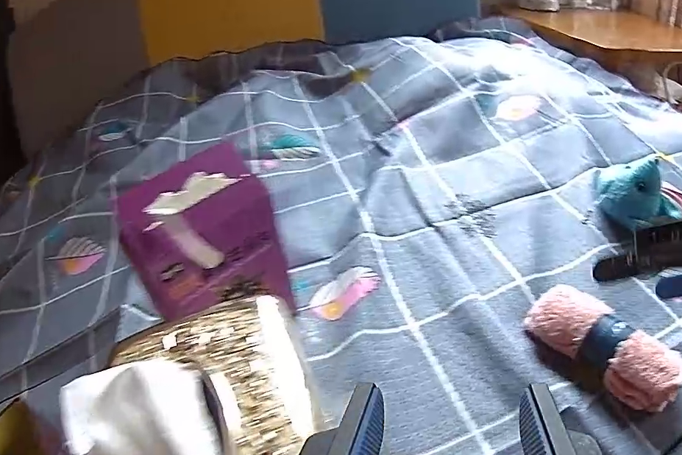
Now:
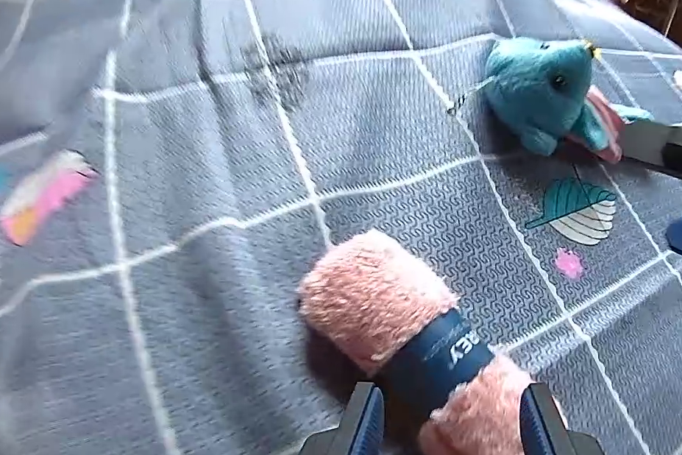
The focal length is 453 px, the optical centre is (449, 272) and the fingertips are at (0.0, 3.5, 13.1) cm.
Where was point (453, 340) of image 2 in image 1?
[613, 324]
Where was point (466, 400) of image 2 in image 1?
[626, 349]
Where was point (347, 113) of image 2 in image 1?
[524, 234]
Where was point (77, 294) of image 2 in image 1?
[387, 340]
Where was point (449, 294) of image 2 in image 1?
[607, 308]
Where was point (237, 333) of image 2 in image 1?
[494, 347]
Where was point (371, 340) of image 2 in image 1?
[572, 331]
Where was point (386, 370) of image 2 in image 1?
[582, 346]
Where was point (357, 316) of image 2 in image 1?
[562, 321]
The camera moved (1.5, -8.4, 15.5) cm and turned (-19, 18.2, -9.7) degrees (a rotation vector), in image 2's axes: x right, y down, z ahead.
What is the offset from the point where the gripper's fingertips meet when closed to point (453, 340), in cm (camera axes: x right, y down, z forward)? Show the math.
Same point in image 1: (613, 324)
Lens distortion: small
Without the rotation = (613, 324) rotated by (19, -18.2, 9.7) degrees = (465, 187)
Parallax in y = 187 - 340 = -153 px
Pixels from centre = 187 - 272 = -85 px
Depth = (focal length · move down - pixels from centre · move ahead) / parallax = (453 · (-8.4) - (-85) · 15.5) / (-153) = (-3805.2 - (-1317.5)) / (-153) = -2487.7 / (-153) = 16.3 cm
Right of the camera = (x - centre x) · depth / focal length = (453 - 449) · 16.3 / 453 = 0.1 cm
Down from the camera = (y - centre y) · depth / focal length = (340 - 272) · 16.3 / 453 = 2.4 cm
From the fingertips = (right, down, depth) - fingertips = (0.1, 2.4, 16.3) - (0.0, 3.5, 13.1) = (0.1, -1.1, 3.2) cm
Between the fingers? no
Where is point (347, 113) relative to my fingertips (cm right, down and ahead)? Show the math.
Same point in image 1: (524, 234)
Lens distortion: too large to triangulate
Estimated depth ≈ 25.2 cm
Right of the camera ≈ -6.1 cm
Down from the camera ≈ -9.4 cm
From the fingertips = (right, down, depth) - fingertips = (-6.1, -9.4, 25.2) - (0.0, 3.5, 13.1) = (-6.1, -12.9, 12.1) cm
Between the fingers? no
